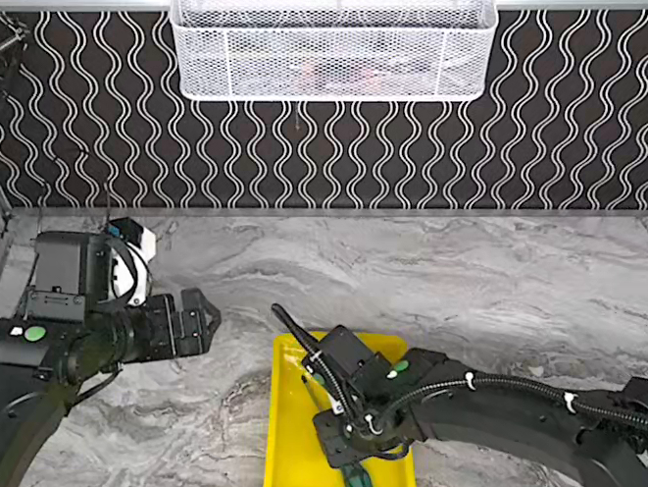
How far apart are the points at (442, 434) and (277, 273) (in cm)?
55.3
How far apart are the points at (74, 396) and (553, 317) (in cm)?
76.0
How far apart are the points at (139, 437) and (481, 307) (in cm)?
53.9
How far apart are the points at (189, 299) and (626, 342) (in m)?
0.674
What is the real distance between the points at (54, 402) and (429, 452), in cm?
55.4
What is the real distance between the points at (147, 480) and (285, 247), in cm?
44.1
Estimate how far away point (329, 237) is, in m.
1.199
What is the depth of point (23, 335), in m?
0.570
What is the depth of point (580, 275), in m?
1.153
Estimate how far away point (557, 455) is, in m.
0.543
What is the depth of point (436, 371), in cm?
68.6
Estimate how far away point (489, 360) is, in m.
1.053
